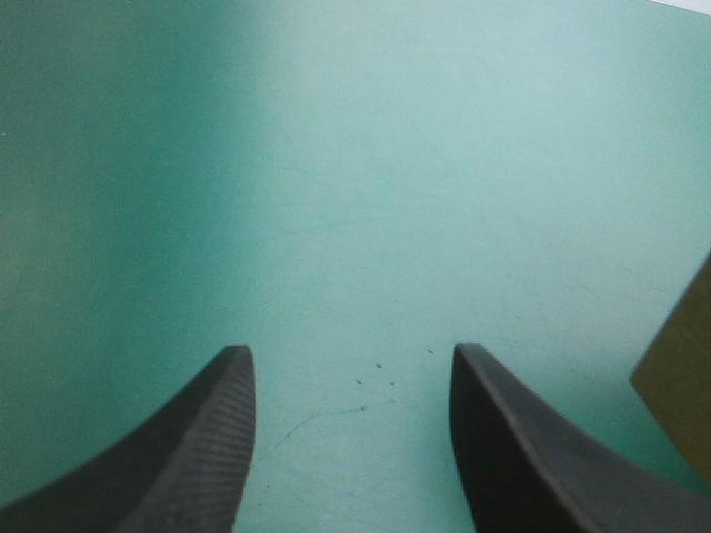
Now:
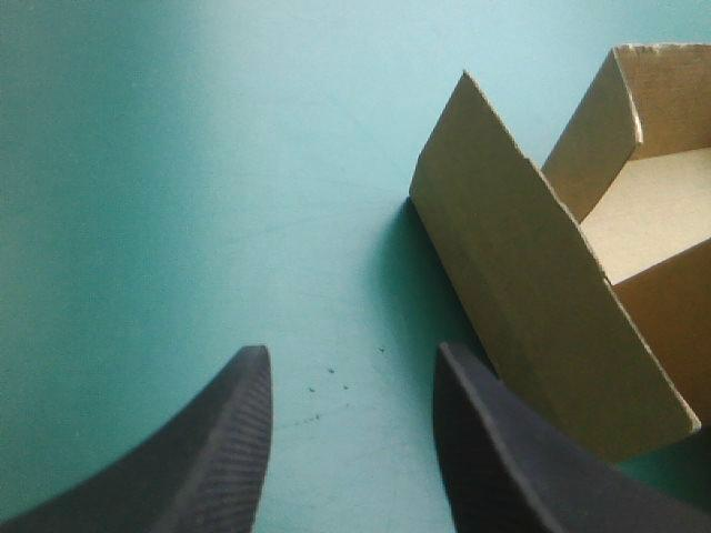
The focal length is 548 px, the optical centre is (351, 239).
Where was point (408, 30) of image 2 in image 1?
[479, 49]
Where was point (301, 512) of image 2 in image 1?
[340, 497]
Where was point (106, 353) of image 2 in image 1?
[171, 322]
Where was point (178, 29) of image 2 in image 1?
[261, 32]
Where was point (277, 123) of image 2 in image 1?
[346, 126]
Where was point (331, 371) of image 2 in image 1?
[379, 366]
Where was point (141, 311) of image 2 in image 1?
[206, 287]
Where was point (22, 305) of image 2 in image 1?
[100, 270]
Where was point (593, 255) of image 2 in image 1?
moved
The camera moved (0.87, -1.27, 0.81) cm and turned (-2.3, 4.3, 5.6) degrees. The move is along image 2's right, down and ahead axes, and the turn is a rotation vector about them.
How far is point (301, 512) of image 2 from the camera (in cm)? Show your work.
In image 1: (340, 497)
Lens distortion: small
Corrected for the turn = (340, 497) rotated by (2.3, -4.3, -5.6) degrees = (323, 473)
Disparity in y = 473 - 512 = -39 px
Pixels from centre = 473 - 239 = 234 px
Depth = (focal length × move down - pixels from centre × move ahead) / disparity = (548 × (-1.27) - 234 × 0.81) / (-39) = (-695.96 - 189.54) / (-39) = -885.5 / (-39) = 22.7 cm
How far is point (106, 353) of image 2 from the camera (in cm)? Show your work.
In image 1: (171, 322)
Lens distortion: small
Corrected for the turn = (171, 322) rotated by (2.3, -4.3, -5.6) degrees = (134, 321)
Disparity in y = 321 - 353 = -32 px
Pixels from centre = 321 - 239 = 82 px
Depth = (focal length × move down - pixels from centre × move ahead) / disparity = (548 × (-1.27) - 82 × 0.81) / (-32) = (-695.96 - 66.42) / (-32) = -762.38 / (-32) = 23.8 cm
